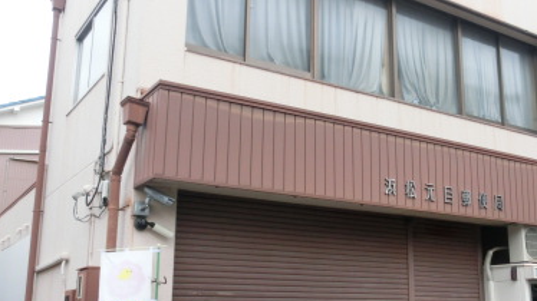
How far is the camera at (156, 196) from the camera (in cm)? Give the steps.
Edge pixels: (142, 189), (175, 203)
Physical span ≈ 33.0 cm
Apparent span = √((175 - 142)² + (203 - 189)²) = 36 px
Focal length ≈ 640 px
Distance from the camera = focal length × physical span / apparent span = 640 × 33.0 / 36 = 586.7 cm
